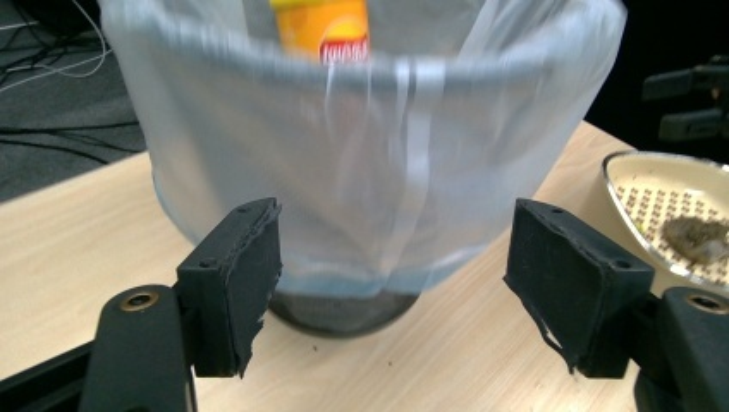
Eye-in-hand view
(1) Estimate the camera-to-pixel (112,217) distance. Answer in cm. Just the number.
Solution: 40.6
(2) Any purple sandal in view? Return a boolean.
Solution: false
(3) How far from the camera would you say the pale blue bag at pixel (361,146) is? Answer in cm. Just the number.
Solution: 13.9
